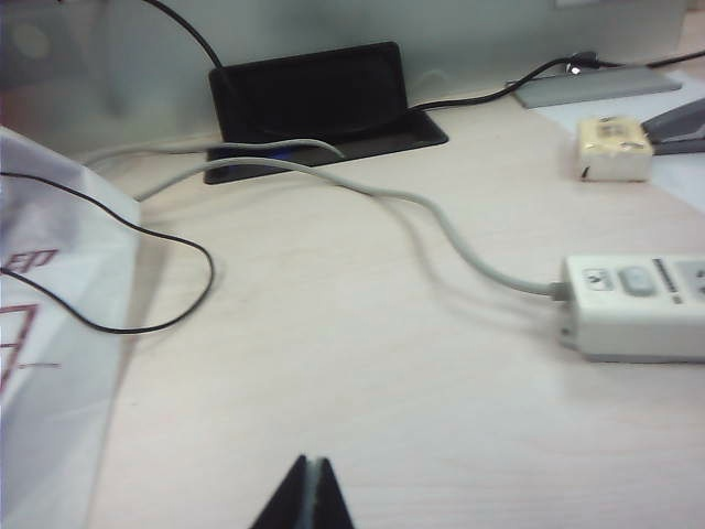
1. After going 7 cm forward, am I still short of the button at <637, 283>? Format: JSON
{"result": true}
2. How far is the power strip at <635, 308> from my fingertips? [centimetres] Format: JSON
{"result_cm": 22}
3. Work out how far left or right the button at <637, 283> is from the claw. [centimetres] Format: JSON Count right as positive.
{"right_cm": 15}
